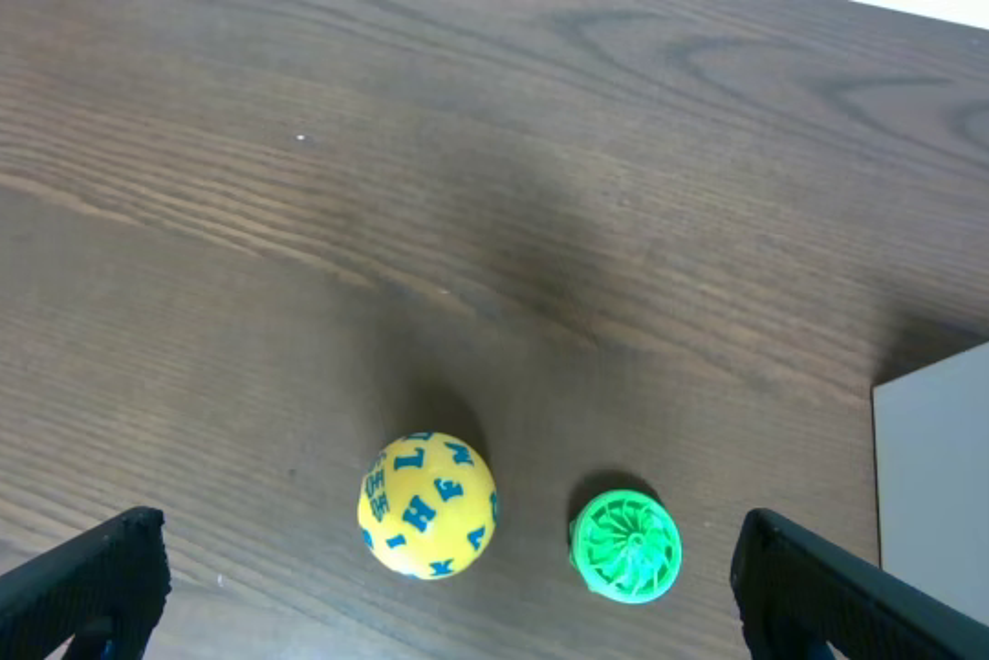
the ball at (427, 506) aperture needed = 2.4 inches.
